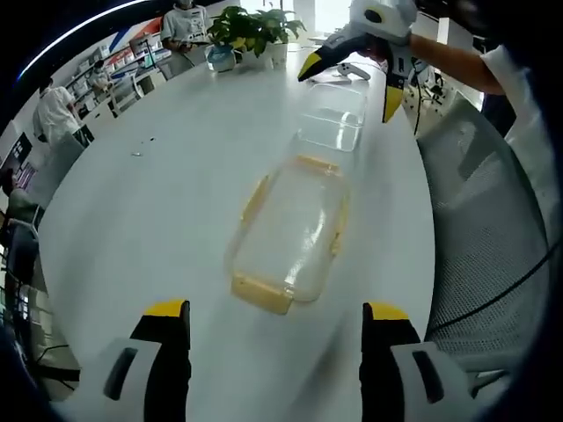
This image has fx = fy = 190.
From this photo, how wide is the container at column 282, row 251? Tell me briefly. Answer: Close to 118 millimetres.
How far back from the lens is the container at column 282, row 251? Tell me briefly. Answer: It's about 198 millimetres away.
